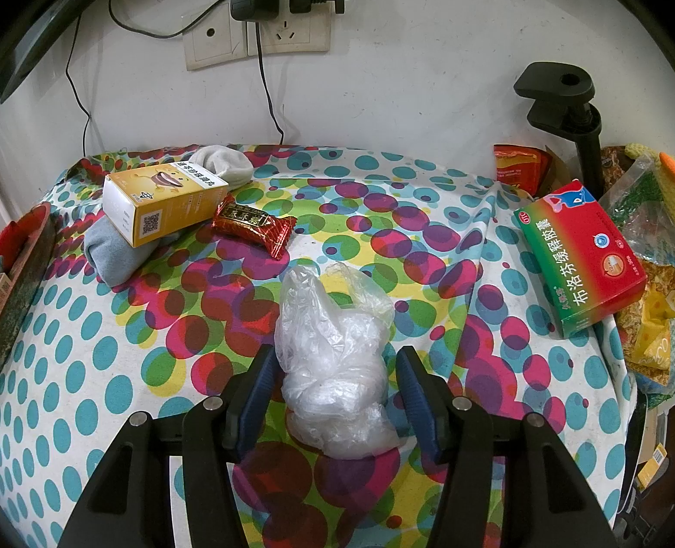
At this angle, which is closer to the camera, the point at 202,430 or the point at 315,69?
the point at 202,430

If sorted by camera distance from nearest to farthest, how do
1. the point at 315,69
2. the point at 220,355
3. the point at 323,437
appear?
1. the point at 323,437
2. the point at 220,355
3. the point at 315,69

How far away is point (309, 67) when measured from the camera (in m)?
0.206

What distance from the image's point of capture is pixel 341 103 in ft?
0.770

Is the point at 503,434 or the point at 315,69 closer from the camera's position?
the point at 503,434

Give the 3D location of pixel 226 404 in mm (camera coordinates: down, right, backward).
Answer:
(41, -35, -72)

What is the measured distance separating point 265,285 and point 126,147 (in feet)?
1.174

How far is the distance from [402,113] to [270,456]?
29.7cm

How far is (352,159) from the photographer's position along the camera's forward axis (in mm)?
251

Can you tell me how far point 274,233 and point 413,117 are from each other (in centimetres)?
19.4

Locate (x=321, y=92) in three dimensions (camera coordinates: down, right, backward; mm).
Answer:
(-187, -16, -228)

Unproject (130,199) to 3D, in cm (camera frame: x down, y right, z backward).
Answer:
(-4.4, -11.7, -11.3)

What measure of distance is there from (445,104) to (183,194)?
0.251 m

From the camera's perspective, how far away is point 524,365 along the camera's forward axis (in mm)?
116

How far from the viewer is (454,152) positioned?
0.825 feet

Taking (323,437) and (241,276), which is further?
(241,276)

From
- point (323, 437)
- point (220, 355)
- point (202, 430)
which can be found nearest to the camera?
point (202, 430)

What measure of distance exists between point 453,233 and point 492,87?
0.177 metres

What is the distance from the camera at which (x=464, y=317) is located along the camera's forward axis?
4.82 inches

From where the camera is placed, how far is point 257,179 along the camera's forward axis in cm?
22.9

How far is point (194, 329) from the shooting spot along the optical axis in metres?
0.130

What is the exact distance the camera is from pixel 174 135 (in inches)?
11.08

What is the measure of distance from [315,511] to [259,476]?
0.028 m
